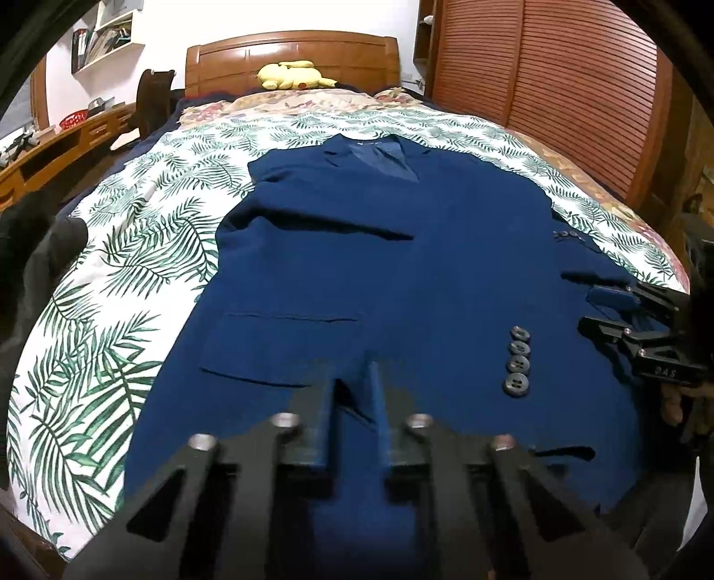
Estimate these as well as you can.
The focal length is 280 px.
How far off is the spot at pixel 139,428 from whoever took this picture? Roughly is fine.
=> about 9 cm
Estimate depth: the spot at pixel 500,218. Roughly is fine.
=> about 27 cm
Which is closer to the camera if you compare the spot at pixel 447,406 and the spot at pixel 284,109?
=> the spot at pixel 447,406
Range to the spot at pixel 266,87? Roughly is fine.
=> about 115 cm
